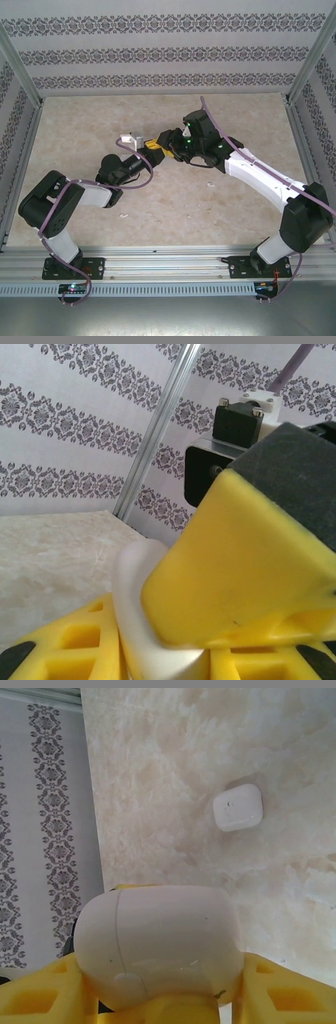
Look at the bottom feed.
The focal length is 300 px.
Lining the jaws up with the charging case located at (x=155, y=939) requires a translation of 0 centimetres left and 2 centimetres up.
